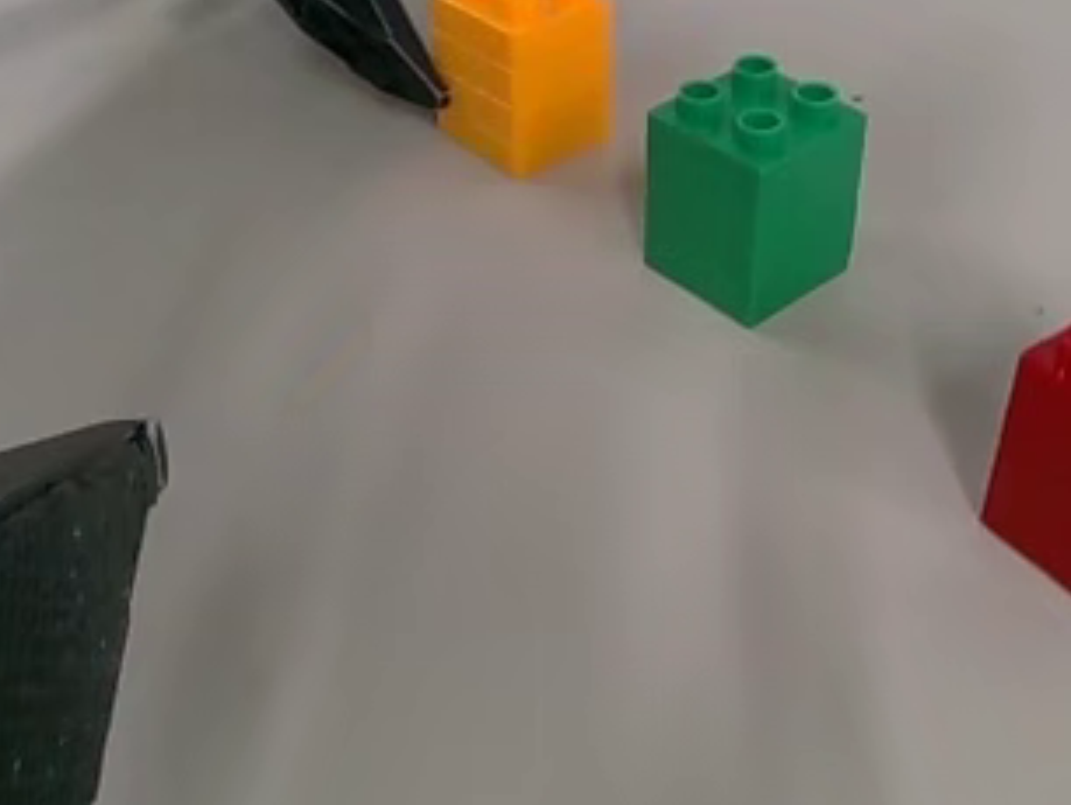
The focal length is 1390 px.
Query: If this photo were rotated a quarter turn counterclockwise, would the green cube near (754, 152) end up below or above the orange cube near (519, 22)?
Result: above
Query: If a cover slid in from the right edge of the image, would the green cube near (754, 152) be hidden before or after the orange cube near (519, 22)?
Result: before
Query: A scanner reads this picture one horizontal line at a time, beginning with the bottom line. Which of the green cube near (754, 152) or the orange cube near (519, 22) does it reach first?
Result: the green cube
